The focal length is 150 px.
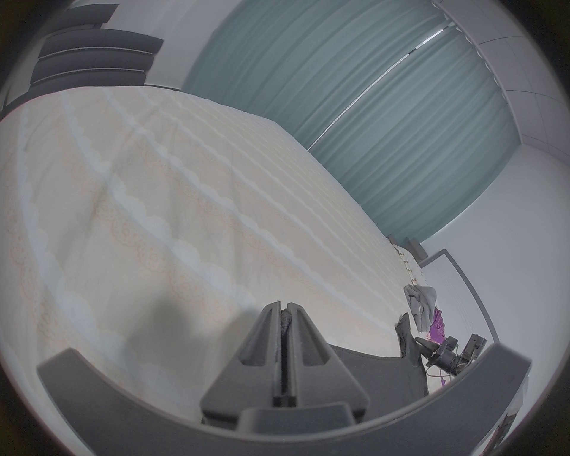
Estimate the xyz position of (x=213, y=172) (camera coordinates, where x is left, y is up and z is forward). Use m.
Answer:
(0.092, 0.072, 0.181)

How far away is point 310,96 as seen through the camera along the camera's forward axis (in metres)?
1.052

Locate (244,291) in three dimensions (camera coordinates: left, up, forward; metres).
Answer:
(0.033, -0.052, 0.118)

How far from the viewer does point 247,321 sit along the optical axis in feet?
0.338

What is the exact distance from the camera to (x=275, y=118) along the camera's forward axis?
1.234m

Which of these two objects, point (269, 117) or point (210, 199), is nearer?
point (210, 199)

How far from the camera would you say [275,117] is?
1.227m

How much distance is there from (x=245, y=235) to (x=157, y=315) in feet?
0.345

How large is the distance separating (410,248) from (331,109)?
5.689 feet

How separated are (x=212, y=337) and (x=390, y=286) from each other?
540mm

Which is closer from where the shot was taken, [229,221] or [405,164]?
[229,221]

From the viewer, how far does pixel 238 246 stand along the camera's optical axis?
5.54 inches

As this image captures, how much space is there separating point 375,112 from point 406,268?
1.318 m

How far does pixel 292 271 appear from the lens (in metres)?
0.171

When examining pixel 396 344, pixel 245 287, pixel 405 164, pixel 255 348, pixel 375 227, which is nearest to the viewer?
pixel 255 348

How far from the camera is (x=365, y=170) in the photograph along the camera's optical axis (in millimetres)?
1237

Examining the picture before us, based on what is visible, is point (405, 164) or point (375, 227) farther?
point (405, 164)

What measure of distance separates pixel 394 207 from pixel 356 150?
2.318ft

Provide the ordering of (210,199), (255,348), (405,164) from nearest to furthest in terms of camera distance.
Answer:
(255,348), (210,199), (405,164)

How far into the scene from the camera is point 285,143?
0.637 meters

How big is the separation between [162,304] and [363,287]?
31.9 centimetres

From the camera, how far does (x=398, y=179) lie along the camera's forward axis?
46.98 inches

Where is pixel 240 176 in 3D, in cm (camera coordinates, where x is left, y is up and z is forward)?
(6.6, 7.6, 21.6)
